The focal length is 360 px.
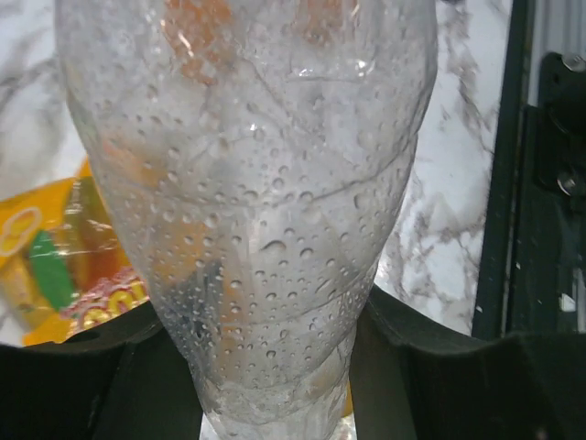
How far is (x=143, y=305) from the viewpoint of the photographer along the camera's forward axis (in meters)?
0.099

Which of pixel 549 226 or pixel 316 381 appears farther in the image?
pixel 549 226

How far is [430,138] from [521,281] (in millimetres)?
171

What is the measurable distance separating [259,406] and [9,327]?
0.287 m

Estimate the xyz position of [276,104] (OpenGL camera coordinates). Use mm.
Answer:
(-3, 17, -50)

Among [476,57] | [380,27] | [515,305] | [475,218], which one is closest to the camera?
[380,27]

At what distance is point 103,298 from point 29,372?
0.665 ft

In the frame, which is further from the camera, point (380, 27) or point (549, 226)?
point (549, 226)

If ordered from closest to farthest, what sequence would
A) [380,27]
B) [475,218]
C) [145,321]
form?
1. [380,27]
2. [145,321]
3. [475,218]

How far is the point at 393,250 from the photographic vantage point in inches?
13.35

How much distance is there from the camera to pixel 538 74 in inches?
17.51

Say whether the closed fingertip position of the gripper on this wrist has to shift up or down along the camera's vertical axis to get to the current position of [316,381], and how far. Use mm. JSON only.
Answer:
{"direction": "down", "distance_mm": 24}

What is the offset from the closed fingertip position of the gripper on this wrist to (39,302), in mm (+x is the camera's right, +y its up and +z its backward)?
(-155, -30, -75)

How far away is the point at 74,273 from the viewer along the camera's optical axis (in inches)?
9.01

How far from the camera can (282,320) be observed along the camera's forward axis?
71 millimetres

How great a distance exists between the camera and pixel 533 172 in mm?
390

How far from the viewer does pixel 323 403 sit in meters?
0.112

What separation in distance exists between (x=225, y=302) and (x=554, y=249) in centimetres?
40.2

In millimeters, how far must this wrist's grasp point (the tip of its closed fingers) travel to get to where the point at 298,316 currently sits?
78

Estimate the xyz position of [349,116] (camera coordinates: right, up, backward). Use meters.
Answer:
(0.008, 0.016, -0.055)

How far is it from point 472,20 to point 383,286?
1.258ft

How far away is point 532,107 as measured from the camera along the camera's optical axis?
42.3 centimetres

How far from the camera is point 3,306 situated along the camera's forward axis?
0.287 meters

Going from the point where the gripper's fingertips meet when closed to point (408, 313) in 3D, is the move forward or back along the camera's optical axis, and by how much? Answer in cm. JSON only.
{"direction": "back", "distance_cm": 5.8}

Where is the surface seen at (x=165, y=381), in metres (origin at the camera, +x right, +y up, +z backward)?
(-0.031, -0.038, -0.086)

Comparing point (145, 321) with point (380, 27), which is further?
point (145, 321)

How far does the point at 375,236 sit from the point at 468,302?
305mm
